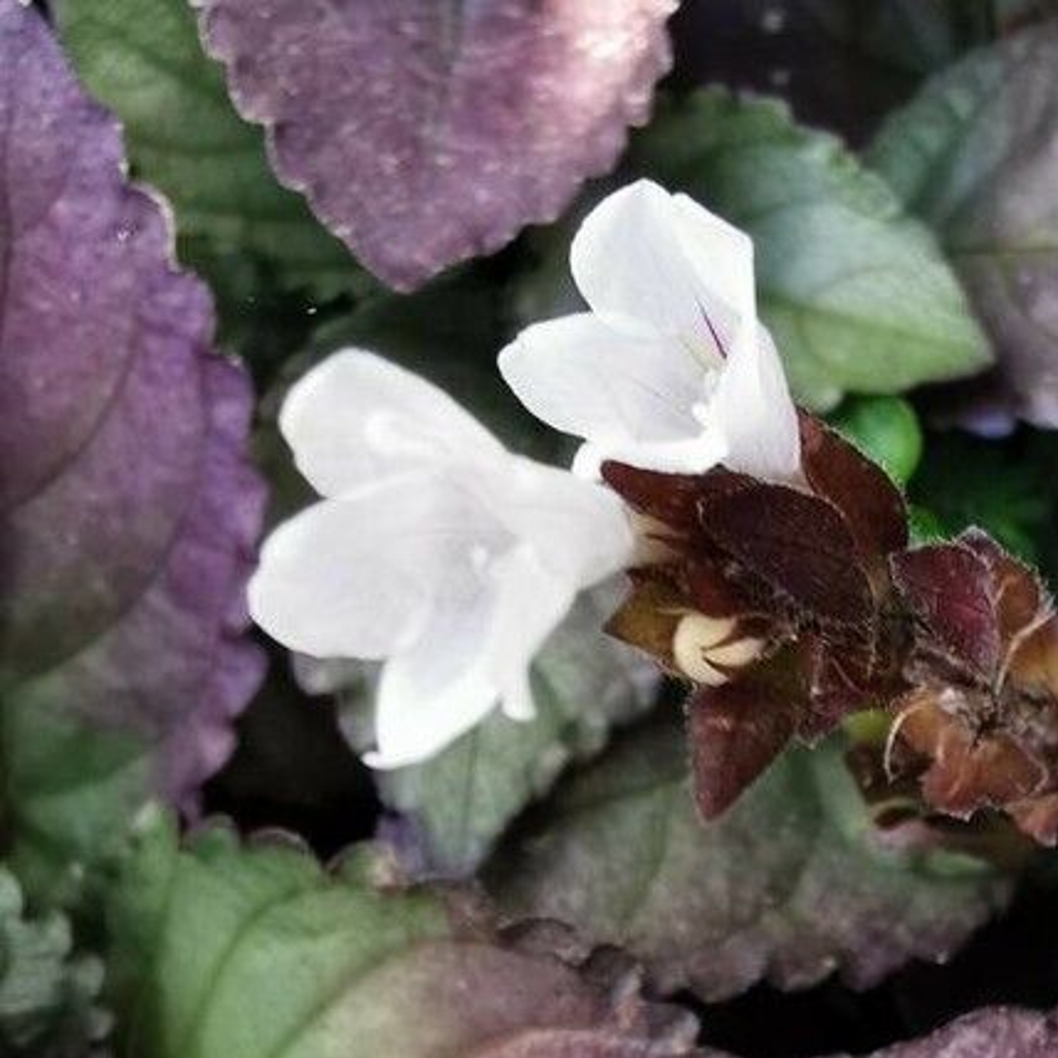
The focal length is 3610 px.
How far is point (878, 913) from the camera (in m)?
0.192
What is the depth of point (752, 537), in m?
0.157
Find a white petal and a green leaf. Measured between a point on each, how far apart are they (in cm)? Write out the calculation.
White petal: pixel (359, 569), depth ≈ 15.5 cm
Green leaf: pixel (737, 873), depth ≈ 19.1 cm
Difference across the image ≈ 2.2 cm
Depth difference = 19.1 - 15.5 = 3.6 cm
Distance = √(difference across the image² + depth difference²) = √(2.2² + 3.6²) = 4.2 cm
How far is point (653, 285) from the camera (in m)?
0.156
